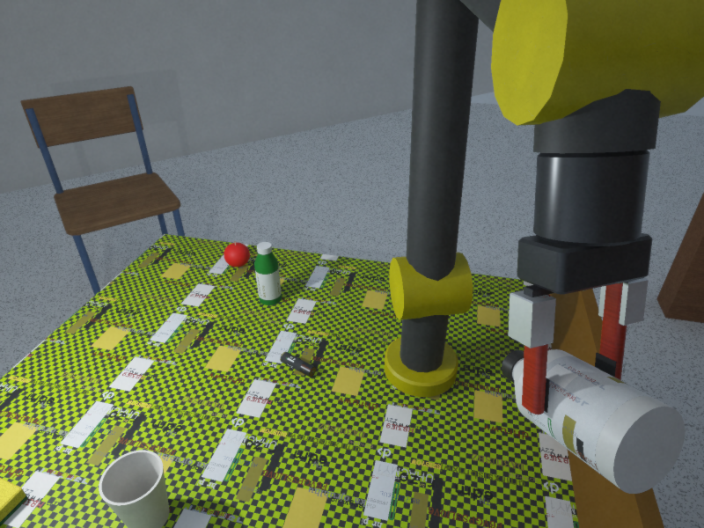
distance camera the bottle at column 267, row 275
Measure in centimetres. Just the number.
100.8
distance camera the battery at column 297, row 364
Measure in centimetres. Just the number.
87.7
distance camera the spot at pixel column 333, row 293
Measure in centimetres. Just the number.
108.8
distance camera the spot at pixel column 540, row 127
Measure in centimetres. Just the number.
33.4
